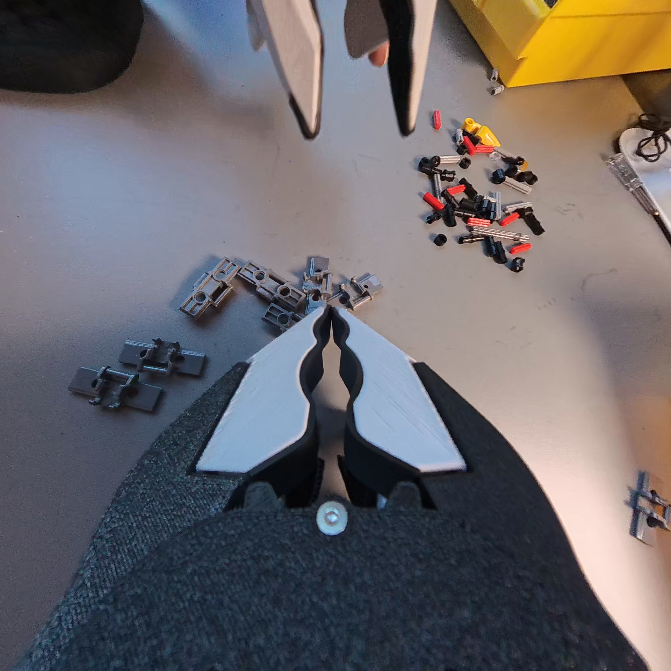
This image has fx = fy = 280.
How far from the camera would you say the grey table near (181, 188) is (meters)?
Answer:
0.172
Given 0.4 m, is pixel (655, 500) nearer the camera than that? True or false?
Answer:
true
